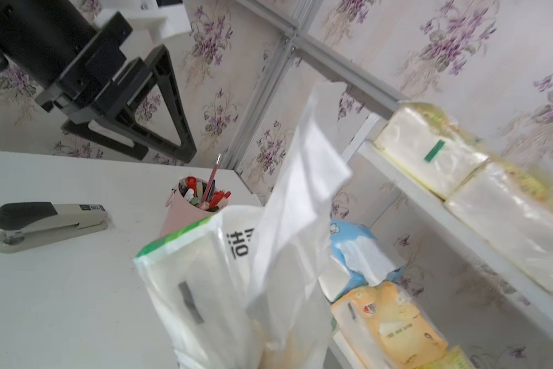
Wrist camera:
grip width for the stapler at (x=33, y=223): 0.060 metres.
